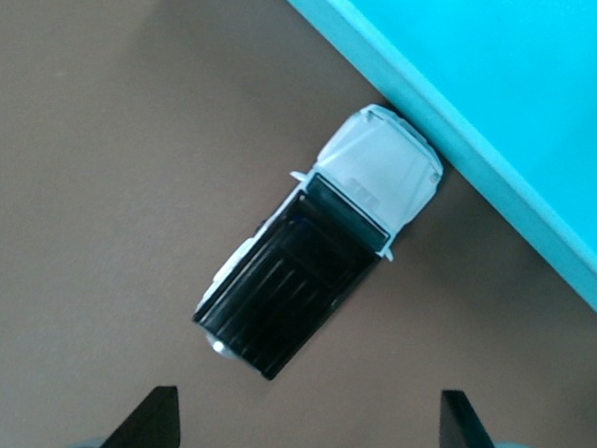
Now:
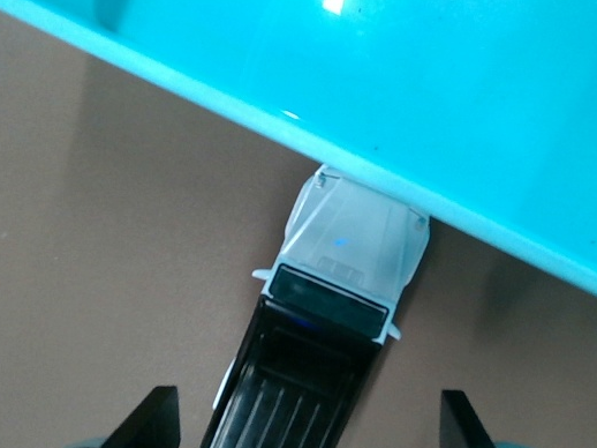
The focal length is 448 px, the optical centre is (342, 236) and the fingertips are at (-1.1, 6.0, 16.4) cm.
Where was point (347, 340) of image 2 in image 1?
[356, 246]
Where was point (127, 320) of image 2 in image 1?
[151, 185]
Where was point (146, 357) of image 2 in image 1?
[158, 222]
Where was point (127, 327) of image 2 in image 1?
[149, 191]
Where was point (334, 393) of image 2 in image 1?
[333, 284]
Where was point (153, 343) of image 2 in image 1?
[168, 212]
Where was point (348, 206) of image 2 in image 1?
[384, 143]
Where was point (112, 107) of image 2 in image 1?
out of view
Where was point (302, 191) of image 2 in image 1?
[348, 121]
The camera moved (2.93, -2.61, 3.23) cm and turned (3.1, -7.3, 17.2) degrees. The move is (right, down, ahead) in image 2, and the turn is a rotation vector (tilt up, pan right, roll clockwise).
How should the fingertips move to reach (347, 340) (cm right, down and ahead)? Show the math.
Match in image 1: (356, 246)
Lens distortion: small
Without the rotation = (356, 246) rotated by (-3.1, 7.3, -17.2) degrees = (419, 257)
Parallax in y = 257 - 340 = -83 px
Pixels from centre = 257 - 236 = 21 px
Depth = (focal length * move down - pixels from centre * move ahead) / parallax = (448 * (-2.61) - 21 * 3.23) / (-83) = (-1169.28 - 67.83) / (-83) = -1237.11 / (-83) = 14.9 cm
Right of the camera = (x - centre x) * depth / focal length = (347 - 342) * 14.9 / 448 = 0.2 cm
Down from the camera = (y - centre y) * depth / focal length = (340 - 236) * 14.9 / 448 = 3.5 cm
From the fingertips = (right, down, depth) - fingertips = (0.2, 3.5, 14.9) - (-1.1, 6.0, 16.4) = (1.3, -2.5, -1.5) cm
Is that point where the fingertips would close? no
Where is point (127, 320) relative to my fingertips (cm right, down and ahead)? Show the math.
Match in image 1: (151, 185)
Lens distortion: small
Without the rotation = (151, 185) rotated by (-3.1, 7.3, -17.2) degrees = (212, 259)
Parallax in x = 212 - 127 = 85 px
Pixels from centre = 212 - 342 = -130 px
Depth = (focal length * move right - pixels from centre * move ahead) / parallax = (448 * 2.93 - (-130) * 3.23) / 85 = (1312.64 - (-419.9)) / 85 = 1732.54 / 85 = 20.4 cm
Right of the camera = (x - centre x) * depth / focal length = (127 - 342) * 20.4 / 448 = -9.8 cm
Down from the camera = (y - centre y) * depth / focal length = (320 - 236) * 20.4 / 448 = 3.8 cm
From the fingertips = (right, down, depth) - fingertips = (-9.8, 3.8, 20.4) - (-1.1, 6.0, 16.4) = (-8.7, -2.2, 4.0) cm
Is that point where the fingertips would close? no
